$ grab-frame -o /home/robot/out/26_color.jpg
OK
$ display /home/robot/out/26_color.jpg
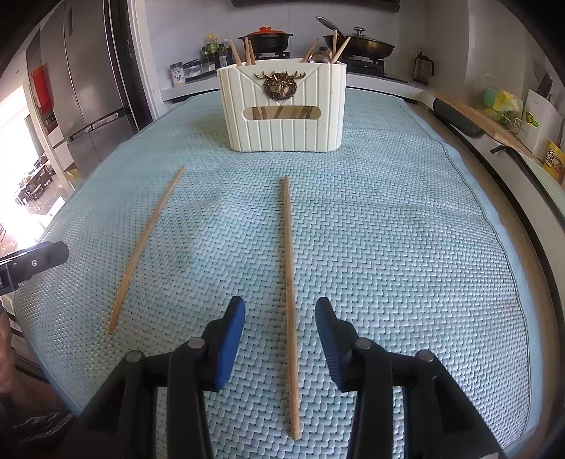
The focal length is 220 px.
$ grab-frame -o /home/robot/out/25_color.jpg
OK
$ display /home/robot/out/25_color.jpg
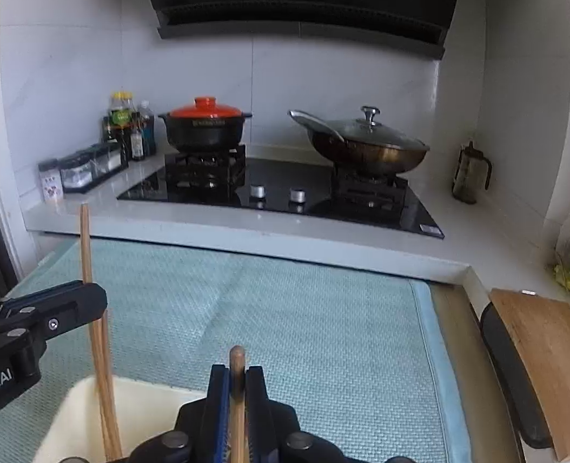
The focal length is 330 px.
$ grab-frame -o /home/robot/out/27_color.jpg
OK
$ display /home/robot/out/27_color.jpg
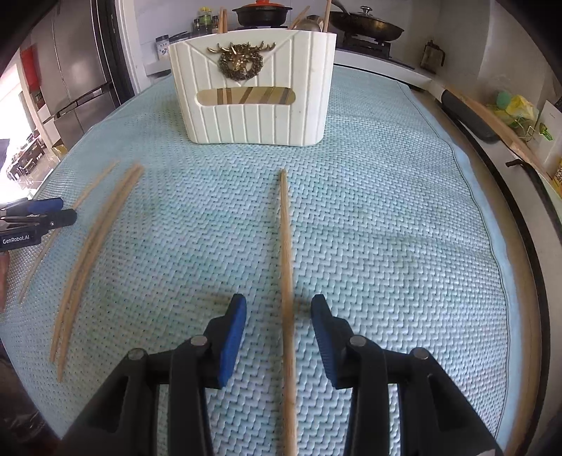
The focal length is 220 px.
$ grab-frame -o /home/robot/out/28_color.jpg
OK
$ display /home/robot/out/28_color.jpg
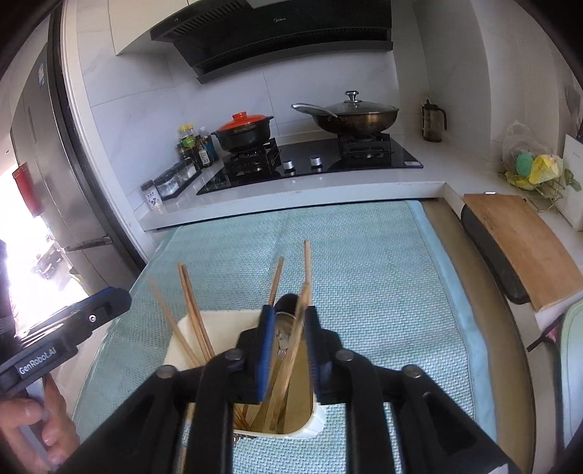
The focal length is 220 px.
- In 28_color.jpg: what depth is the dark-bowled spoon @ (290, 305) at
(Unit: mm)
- 202 millimeters
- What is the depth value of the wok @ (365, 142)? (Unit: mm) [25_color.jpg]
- 689 millimeters
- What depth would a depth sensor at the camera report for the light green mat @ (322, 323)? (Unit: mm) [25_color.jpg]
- 483 millimeters
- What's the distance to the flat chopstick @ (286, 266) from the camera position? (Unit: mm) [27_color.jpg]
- 139 millimeters
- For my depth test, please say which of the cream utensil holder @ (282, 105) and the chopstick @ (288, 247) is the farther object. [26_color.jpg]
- the cream utensil holder
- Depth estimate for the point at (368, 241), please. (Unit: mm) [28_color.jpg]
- 452 millimeters
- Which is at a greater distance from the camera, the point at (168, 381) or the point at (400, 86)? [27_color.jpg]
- the point at (400, 86)
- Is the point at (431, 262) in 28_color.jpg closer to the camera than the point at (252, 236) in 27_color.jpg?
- nope
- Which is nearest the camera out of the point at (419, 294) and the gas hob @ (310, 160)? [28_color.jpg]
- the point at (419, 294)
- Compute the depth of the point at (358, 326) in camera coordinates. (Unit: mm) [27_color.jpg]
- 118 millimeters
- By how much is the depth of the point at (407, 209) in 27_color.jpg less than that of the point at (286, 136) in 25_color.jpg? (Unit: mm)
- 932 millimeters
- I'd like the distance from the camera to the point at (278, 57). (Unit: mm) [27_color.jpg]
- 128 millimeters
